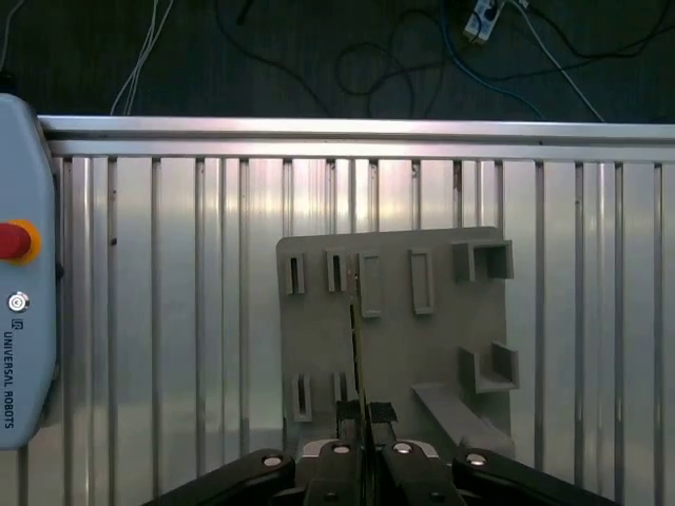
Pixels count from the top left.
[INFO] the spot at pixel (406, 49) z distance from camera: 123 centimeters
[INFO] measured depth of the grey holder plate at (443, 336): 38 centimeters
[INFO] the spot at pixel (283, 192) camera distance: 39 centimeters
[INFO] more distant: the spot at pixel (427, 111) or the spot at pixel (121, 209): the spot at pixel (427, 111)
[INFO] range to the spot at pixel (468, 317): 38 centimeters
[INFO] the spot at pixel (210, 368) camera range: 38 centimeters
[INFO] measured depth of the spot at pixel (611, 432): 40 centimeters
